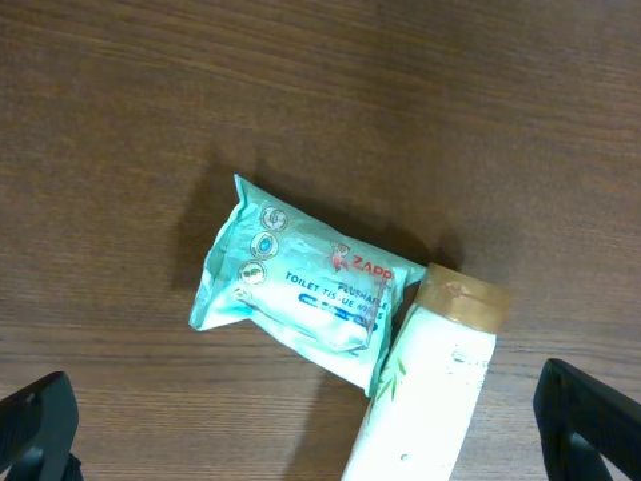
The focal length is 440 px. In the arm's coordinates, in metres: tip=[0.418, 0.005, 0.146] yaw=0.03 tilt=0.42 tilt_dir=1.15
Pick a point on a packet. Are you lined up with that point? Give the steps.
Packet: at (297, 278)
Spot straight below the gripper: (245, 290)
Offset right in the image ≈ 0.025 m
Offset up in the image ≈ 0.005 m
Image right, in the arm's axes = (cos(yaw), sin(yaw)) = (cos(0.03), sin(0.03)) = (1.000, 0.030)
Image up, in the arm's axes = (-sin(yaw), cos(yaw)) = (-0.030, 1.000)
Move = offset right · image right + offset up · image up = 0.025 · (1.000, 0.030) + 0.005 · (-0.030, 1.000) = (0.025, 0.006) m
New position = tip + move = (0.418, 0.005) + (0.025, 0.006) = (0.443, 0.011) m
Distance to move = √(0.025² + 0.006²) = 0.026 m
Lined up (within 0.02 m)? 0.026 ≥ 0.02, so no
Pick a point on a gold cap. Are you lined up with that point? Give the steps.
Gold cap: at (474, 302)
Spot straight below the gripper: (245, 290)
Offset right in the image ≈ 0.121 m
Offset up in the image ≈ -0.008 m
Image right, in the arm's axes = (cos(yaw), sin(yaw)) = (cos(0.03), sin(0.03)) = (1.000, 0.030)
Image up, in the arm's axes = (-sin(yaw), cos(yaw)) = (-0.030, 1.000)
Move = offset right · image right + offset up · image up = 0.121 · (1.000, 0.030) + (-0.008) · (-0.030, 1.000) = (0.121, -0.004) m
New position = tip + move = (0.418, 0.005) + (0.121, -0.004) = (0.539, 0.001) m
Distance to move = √(0.121² + (-0.004)²) = 0.121 m
Lined up (within 0.02 m)? 0.121 ≥ 0.02, so no
